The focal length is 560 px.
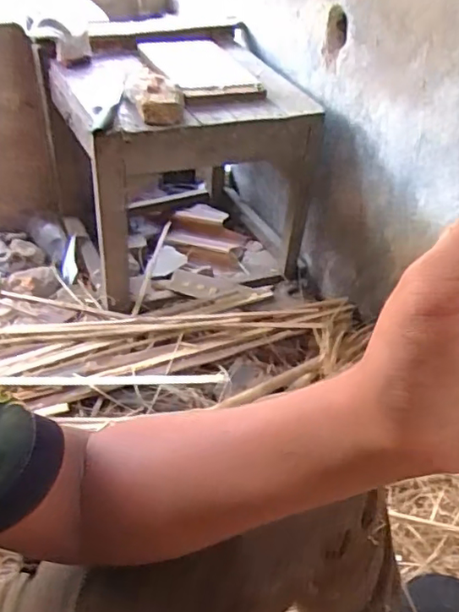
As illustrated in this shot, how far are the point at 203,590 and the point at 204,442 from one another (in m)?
0.14

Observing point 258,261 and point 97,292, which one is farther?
point 258,261

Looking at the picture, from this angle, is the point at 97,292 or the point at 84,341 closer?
the point at 84,341

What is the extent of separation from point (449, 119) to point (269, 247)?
623mm

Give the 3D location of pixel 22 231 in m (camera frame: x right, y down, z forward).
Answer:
(-0.463, -0.163, 1.318)

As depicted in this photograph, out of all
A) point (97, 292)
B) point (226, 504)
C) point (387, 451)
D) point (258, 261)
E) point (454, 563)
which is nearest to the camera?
point (387, 451)

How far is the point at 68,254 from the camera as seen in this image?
1272mm

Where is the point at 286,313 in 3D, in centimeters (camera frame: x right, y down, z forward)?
(11.7, 1.7, 112.4)

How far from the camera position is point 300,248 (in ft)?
4.39

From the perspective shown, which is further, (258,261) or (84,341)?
(258,261)

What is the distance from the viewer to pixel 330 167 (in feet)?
3.88

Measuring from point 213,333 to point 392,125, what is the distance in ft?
1.63

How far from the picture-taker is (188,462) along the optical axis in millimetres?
295

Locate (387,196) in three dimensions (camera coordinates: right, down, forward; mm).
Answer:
(290, -197, 1027)

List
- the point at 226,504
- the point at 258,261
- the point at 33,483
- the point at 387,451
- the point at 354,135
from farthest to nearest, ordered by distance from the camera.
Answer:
the point at 258,261
the point at 354,135
the point at 33,483
the point at 226,504
the point at 387,451

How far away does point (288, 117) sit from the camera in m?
1.00

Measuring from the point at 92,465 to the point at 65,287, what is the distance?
907 millimetres

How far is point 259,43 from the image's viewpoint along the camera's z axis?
4.002 feet

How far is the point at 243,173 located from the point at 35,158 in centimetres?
50.5

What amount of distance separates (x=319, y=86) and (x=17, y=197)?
2.235 ft

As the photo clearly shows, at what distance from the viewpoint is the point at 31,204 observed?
1.29 metres

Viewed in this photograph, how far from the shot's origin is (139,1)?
151.9 centimetres

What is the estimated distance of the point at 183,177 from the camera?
5.101ft
